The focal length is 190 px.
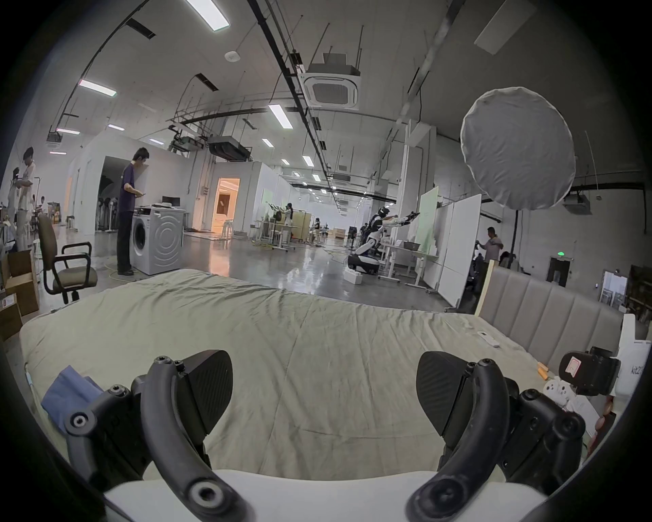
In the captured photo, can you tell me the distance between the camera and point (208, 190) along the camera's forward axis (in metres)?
6.496

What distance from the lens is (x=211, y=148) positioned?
5341 millimetres

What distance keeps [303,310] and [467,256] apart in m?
2.679

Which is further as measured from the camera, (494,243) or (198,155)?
(198,155)

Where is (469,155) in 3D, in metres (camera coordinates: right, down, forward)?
(0.949, -0.707, 0.920)

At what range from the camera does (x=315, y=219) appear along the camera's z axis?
24.296 feet

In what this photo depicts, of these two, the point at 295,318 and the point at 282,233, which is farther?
the point at 282,233

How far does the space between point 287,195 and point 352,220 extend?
289.7cm

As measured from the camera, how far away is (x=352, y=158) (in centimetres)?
729.6

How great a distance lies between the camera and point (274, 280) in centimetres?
287.3

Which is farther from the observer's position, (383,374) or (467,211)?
(467,211)

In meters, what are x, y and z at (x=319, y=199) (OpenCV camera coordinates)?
(-0.266, -2.475, 7.433)

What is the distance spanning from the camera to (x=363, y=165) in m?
7.388

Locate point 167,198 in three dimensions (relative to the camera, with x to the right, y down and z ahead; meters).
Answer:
(-5.546, -2.212, 5.036)

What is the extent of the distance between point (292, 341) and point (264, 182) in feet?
24.622

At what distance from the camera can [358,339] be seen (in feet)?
2.188

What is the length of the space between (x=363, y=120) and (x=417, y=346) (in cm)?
718.2

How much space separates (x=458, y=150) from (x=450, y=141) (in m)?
0.453

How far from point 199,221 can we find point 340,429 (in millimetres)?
8034

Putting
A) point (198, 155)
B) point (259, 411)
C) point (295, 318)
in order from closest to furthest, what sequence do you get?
point (259, 411)
point (295, 318)
point (198, 155)

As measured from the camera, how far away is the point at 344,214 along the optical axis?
7388 millimetres

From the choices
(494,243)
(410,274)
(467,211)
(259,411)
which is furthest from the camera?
(410,274)

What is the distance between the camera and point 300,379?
42.3cm
